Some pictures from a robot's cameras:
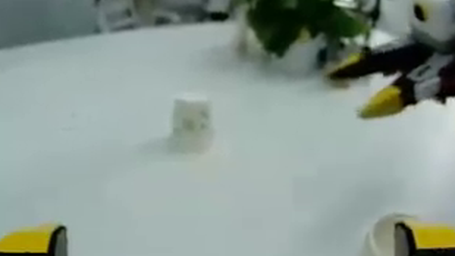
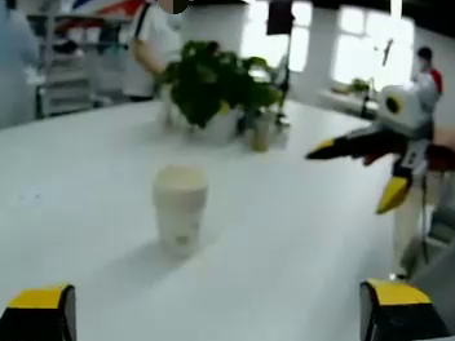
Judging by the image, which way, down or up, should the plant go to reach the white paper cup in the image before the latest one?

Down.

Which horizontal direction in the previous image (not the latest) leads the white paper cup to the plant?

Right.

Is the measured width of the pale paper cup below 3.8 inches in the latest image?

Yes.

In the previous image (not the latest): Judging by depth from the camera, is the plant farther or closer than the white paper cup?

Farther.

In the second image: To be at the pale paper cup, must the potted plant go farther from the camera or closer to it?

Closer.

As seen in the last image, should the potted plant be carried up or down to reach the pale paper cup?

Down.

